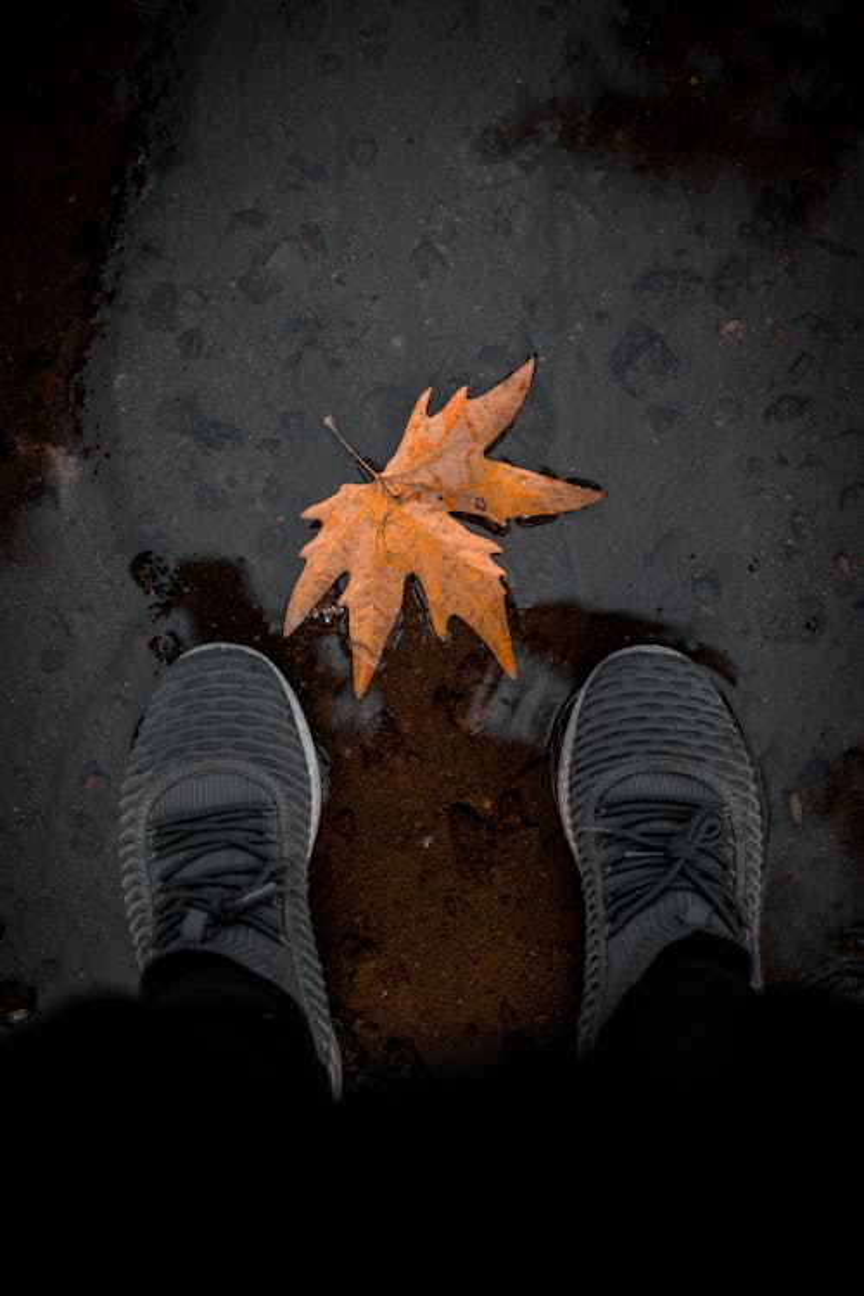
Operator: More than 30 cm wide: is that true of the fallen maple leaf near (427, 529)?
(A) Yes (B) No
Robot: B
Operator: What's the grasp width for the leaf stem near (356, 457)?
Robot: 0.4 cm.
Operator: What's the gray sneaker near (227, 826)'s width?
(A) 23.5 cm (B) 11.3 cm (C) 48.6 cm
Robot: B
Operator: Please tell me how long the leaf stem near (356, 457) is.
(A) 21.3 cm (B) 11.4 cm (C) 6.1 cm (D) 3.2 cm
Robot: C
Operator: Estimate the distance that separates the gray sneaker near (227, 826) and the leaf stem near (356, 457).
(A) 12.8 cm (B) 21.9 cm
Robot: B
